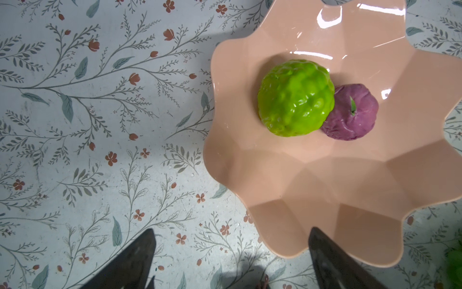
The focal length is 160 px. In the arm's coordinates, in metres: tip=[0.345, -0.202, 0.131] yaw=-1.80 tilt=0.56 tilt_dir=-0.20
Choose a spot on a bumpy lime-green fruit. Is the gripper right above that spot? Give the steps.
Bumpy lime-green fruit: pixel (296, 92)
Going straight down, the gripper lands at: (231, 195)
Offset right in the image: about 0.059 m
Offset up in the image: about 0.099 m
Image right, in the arm's axes = (cos(yaw), sin(yaw)) = (cos(-1.80), sin(-1.80)) = (-0.227, -0.974)
Image up, in the arm's axes = (-sin(yaw), cos(yaw)) = (0.974, -0.227)
Move = offset right * image right + offset up * image up = 0.059 * (-0.227, -0.974) + 0.099 * (0.974, -0.227) = (0.083, -0.080) m
Goal = tip + move = (0.345, -0.202) + (0.083, -0.080) = (0.428, -0.282) m
Length of the move = sqrt(0.083^2 + (-0.080)^2) = 0.115 m
Lined up (within 0.02 m)? 0.115 >= 0.02, so no
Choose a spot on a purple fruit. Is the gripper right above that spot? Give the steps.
Purple fruit: pixel (349, 122)
Going straight down, the gripper lands at: (231, 195)
Offset right in the image: about 0.119 m
Offset up in the image: about 0.078 m
Image right, in the arm's axes = (cos(yaw), sin(yaw)) = (cos(-1.80), sin(-1.80)) = (-0.227, -0.974)
Image up, in the arm's axes = (-sin(yaw), cos(yaw)) = (0.974, -0.227)
Move = offset right * image right + offset up * image up = 0.119 * (-0.227, -0.974) + 0.078 * (0.974, -0.227) = (0.049, -0.134) m
Goal = tip + move = (0.345, -0.202) + (0.049, -0.134) = (0.394, -0.336) m
Length of the move = sqrt(0.049^2 + (-0.134)^2) = 0.143 m
Lined up (within 0.02 m)? 0.143 >= 0.02, so no
